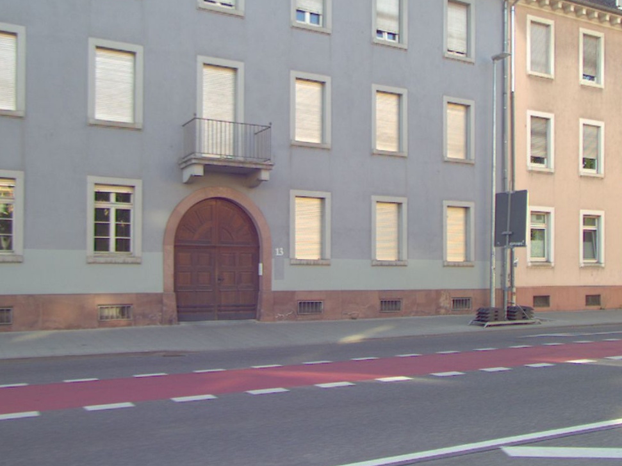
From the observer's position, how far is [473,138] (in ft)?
73.5

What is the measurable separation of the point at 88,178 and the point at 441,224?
11.6m

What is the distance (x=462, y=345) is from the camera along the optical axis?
483 inches

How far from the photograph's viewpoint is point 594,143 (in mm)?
25695

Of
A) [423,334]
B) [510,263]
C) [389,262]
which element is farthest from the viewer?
[510,263]

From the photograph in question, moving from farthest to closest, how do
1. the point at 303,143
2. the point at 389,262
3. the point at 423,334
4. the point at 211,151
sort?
the point at 389,262 → the point at 303,143 → the point at 211,151 → the point at 423,334

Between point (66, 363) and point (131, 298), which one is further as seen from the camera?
point (131, 298)

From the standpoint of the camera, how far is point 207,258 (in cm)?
1764

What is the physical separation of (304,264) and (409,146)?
544 cm

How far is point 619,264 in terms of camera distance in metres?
26.1

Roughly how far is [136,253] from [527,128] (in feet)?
50.3

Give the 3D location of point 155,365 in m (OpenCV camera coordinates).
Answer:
(-2.40, 1.96, 9.50)

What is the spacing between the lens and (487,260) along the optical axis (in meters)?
22.0

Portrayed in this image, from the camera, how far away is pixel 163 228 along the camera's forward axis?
16714 millimetres

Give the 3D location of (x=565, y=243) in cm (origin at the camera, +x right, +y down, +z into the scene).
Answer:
(973, 41, 2468)

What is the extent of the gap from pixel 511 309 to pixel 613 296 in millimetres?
8956

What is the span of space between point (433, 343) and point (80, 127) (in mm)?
10003

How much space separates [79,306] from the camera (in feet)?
51.2

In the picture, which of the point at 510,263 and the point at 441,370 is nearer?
the point at 441,370

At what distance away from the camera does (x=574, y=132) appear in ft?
82.2

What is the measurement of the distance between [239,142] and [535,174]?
1197 cm

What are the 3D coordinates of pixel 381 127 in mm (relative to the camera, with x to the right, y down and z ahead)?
(2256, -3256, 20645)

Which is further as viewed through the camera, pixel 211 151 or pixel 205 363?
pixel 211 151
